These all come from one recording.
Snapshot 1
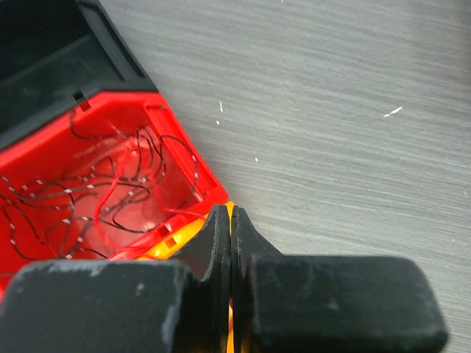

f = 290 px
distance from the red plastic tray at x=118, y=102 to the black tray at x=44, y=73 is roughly 0.137 m
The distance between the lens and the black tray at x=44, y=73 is 0.297 m.
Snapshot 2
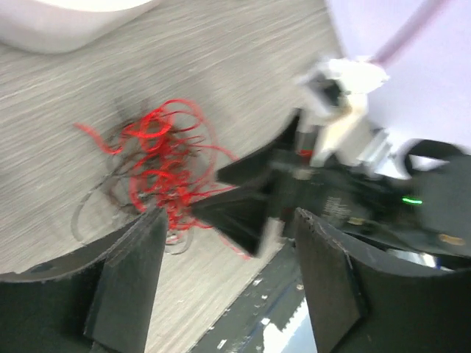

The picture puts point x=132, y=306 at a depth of 0.099 m.
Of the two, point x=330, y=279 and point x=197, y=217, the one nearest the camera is point x=330, y=279.
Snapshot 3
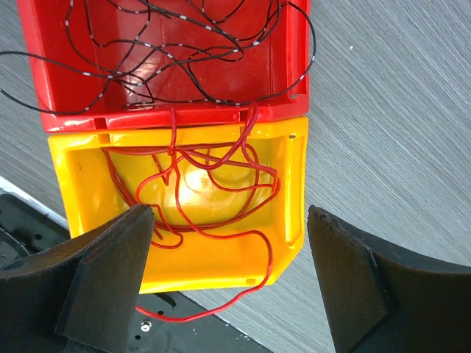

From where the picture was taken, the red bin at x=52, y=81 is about 0.168 m away.
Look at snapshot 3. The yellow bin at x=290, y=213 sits 0.238 m from the camera.
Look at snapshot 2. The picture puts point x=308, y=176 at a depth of 0.209 m.
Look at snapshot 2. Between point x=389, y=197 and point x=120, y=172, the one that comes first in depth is point x=389, y=197.
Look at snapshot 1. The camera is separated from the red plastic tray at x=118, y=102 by 0.227 m.
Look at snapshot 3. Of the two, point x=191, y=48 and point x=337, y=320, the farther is point x=191, y=48.
